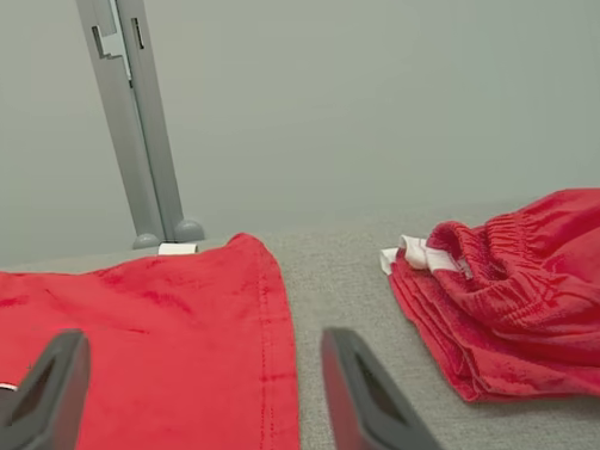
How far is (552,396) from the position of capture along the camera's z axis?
269mm

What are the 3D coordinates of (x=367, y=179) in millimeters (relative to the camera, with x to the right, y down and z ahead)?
(84, -56, 799)

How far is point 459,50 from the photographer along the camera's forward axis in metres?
0.750

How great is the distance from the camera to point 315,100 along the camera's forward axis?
746mm

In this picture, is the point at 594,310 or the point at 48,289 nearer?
the point at 594,310

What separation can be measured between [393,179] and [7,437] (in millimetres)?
754

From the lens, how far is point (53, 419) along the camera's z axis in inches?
3.04

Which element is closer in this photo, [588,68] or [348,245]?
[348,245]

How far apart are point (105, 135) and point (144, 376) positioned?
48.6cm

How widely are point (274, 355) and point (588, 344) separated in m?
0.133

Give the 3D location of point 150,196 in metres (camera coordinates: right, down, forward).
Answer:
(-0.190, -0.039, 0.752)

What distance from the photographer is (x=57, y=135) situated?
697mm

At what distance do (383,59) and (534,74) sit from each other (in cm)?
18.2

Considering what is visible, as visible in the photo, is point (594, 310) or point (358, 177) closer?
point (594, 310)

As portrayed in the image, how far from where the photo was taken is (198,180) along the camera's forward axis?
2.510ft

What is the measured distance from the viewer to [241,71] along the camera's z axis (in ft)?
2.356

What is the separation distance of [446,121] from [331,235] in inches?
15.35

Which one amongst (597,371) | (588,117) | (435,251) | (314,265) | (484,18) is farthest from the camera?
(588,117)

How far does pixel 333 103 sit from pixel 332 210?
13.9 cm

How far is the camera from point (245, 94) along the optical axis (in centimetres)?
73.0

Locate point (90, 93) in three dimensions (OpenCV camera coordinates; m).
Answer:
(-0.246, -0.157, 0.686)

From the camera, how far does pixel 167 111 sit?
72.2cm

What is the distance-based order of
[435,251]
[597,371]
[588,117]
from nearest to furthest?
[597,371] < [435,251] < [588,117]
